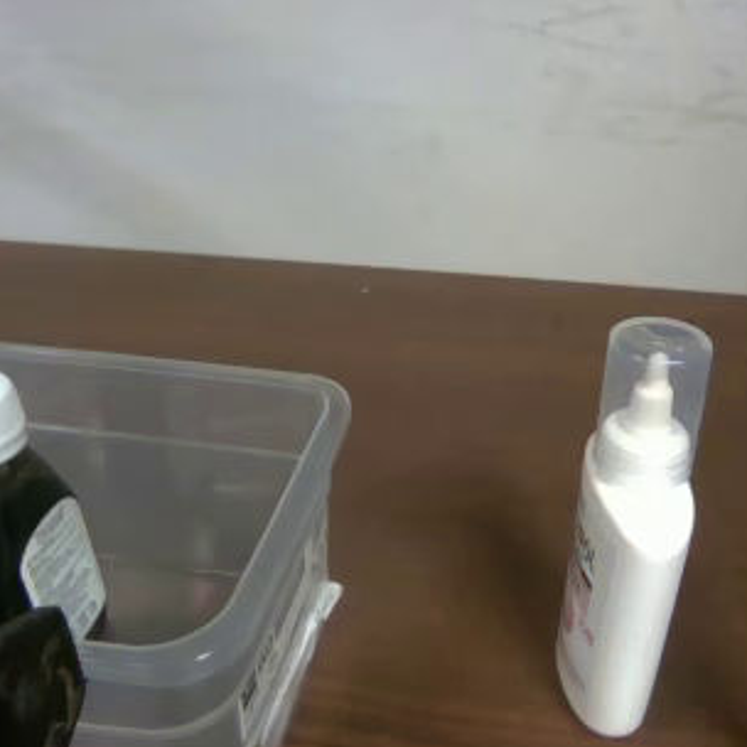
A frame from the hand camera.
Suppose a half-photo thumbnail must exclude the part of the container at (192, 445). Which half, right or left, should it show?
(A) right
(B) left

(A)

Would turning the camera right reduce the error in centring the container at (192, 445)?
(A) no
(B) yes

(A)

